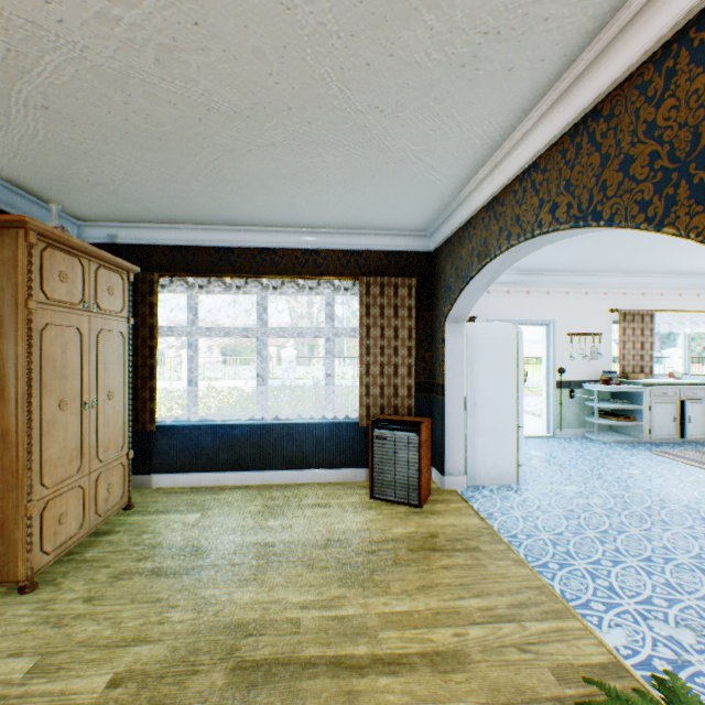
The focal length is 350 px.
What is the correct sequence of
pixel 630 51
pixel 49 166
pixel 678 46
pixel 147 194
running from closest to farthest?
1. pixel 678 46
2. pixel 630 51
3. pixel 49 166
4. pixel 147 194

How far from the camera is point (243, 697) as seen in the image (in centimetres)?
170

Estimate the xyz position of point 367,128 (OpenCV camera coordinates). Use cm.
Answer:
(10, -154, 242)

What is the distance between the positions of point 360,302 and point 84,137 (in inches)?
116

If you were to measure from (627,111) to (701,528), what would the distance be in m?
3.82

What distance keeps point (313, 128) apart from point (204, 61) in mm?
760

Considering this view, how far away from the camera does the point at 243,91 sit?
2.09m

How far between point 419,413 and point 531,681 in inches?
117

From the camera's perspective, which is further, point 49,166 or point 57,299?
point 49,166

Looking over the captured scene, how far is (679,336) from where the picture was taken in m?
61.6

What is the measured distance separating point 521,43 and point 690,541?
408cm

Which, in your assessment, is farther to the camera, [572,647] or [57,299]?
[57,299]

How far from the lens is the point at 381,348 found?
177 inches

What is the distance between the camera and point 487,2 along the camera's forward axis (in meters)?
1.55

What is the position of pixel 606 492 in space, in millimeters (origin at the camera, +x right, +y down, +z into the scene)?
(3005, 1662, 4172)

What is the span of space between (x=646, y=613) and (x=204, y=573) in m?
3.02

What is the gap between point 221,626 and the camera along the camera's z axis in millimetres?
2141

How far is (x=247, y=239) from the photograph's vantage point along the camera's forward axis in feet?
14.4

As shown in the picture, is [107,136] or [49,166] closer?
[107,136]

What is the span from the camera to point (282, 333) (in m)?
4.59

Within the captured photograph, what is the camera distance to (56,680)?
1789 mm

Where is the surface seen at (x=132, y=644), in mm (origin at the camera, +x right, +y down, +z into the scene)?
(-1249, 1663, 2004)

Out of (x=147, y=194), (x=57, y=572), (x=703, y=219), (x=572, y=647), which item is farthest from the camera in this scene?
(x=147, y=194)
